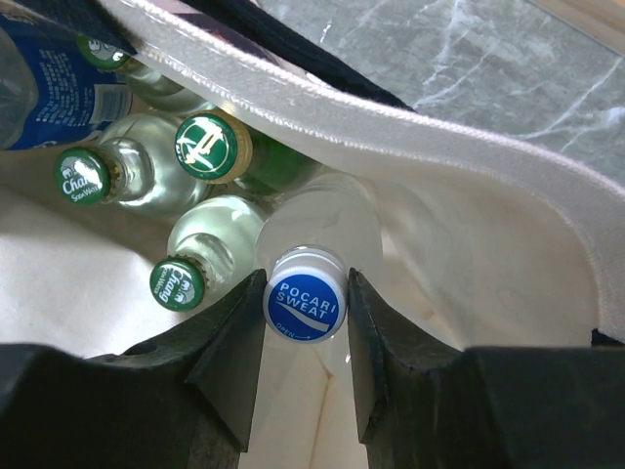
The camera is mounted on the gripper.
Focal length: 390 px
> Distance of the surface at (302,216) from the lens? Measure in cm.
18.5
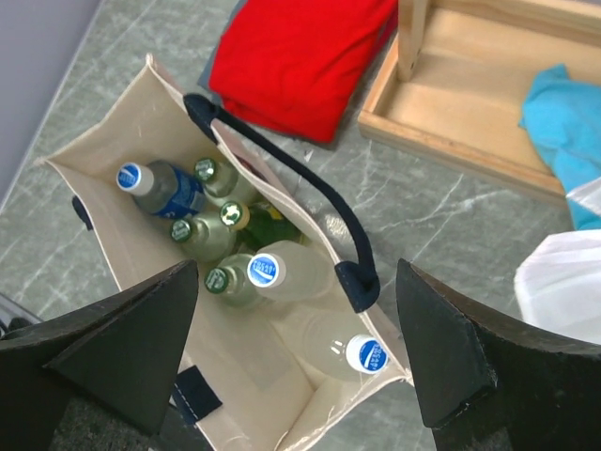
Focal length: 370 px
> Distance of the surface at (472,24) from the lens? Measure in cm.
52.2
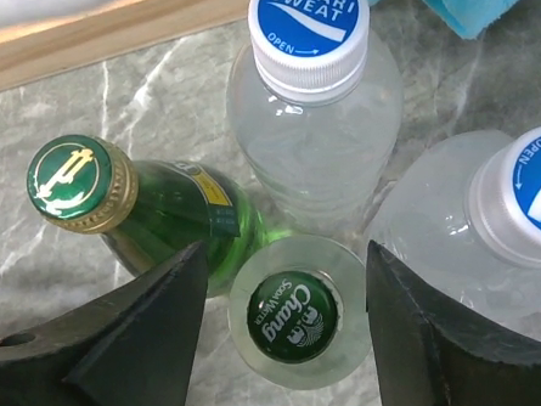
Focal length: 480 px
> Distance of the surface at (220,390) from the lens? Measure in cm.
30.2
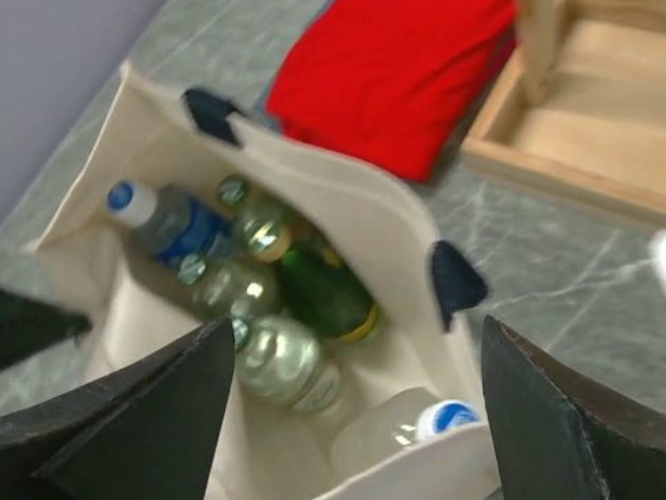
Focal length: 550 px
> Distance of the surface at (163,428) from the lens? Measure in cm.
10.2
